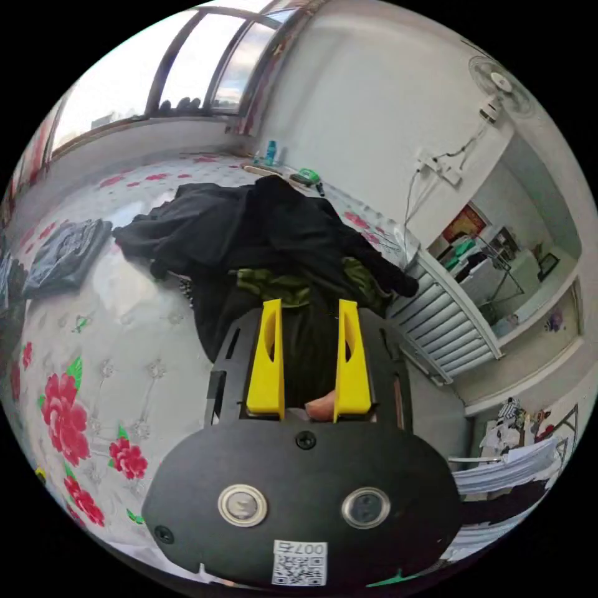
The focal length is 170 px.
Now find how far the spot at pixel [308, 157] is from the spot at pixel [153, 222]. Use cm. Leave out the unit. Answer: 129.1
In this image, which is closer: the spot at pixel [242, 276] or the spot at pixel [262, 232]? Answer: spot at pixel [242, 276]
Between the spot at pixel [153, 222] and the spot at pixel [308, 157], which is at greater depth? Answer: spot at pixel [308, 157]
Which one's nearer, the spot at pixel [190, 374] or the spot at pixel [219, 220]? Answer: spot at pixel [190, 374]
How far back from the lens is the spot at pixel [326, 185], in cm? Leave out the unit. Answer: 114.3
